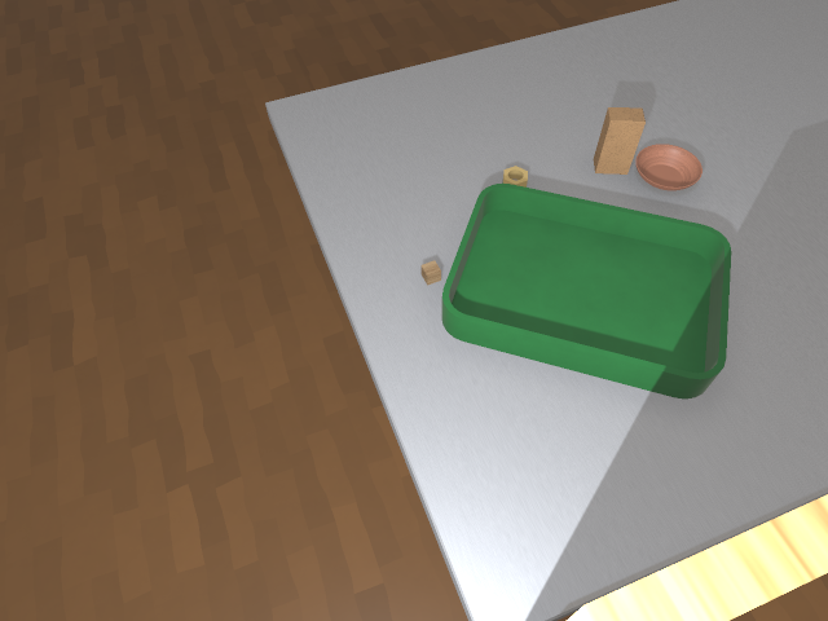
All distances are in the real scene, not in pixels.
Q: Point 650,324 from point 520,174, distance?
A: 27.6 cm
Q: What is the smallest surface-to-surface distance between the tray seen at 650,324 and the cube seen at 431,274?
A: 1.5 cm
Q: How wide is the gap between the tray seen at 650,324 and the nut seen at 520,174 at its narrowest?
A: 3.0 cm
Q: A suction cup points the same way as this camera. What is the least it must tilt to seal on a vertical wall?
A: 55 degrees
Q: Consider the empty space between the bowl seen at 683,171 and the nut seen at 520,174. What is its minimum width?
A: 14.7 cm
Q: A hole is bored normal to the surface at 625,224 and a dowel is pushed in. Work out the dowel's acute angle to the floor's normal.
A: 90 degrees
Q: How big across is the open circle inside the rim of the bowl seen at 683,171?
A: 8.5 cm
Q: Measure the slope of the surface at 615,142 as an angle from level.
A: 90 degrees
